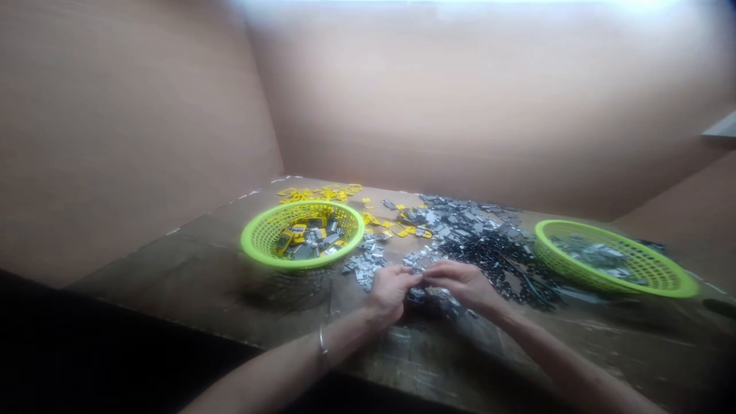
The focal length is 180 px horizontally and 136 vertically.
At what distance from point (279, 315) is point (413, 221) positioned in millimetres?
382

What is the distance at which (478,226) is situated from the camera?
0.48 meters

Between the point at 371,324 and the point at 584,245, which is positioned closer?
the point at 371,324

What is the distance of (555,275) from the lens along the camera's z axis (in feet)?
1.23

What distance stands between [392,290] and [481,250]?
0.978 ft

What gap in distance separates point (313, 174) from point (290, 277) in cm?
52.3

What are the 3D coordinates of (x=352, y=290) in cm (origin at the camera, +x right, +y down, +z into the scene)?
(-2.6, 19.7, 32.4)

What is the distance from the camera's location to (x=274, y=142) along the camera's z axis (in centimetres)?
64.2

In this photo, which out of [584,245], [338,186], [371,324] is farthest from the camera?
[338,186]

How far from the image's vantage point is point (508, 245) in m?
0.44

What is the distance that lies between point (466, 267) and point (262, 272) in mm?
356

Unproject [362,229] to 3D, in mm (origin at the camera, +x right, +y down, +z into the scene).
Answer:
(-10, 59, 365)

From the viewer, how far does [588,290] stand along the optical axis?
36.2 cm

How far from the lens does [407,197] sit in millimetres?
651

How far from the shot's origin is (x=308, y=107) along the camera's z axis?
1.898ft

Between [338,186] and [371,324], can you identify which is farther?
[338,186]

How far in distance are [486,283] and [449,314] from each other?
11.4 cm

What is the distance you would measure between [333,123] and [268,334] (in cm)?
69.0

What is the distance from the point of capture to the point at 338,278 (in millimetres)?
343

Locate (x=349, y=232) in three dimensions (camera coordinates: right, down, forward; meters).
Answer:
(-0.044, 0.082, 0.445)

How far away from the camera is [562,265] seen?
1.162ft

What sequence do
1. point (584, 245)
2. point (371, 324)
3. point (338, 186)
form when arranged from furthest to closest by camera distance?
point (338, 186)
point (584, 245)
point (371, 324)
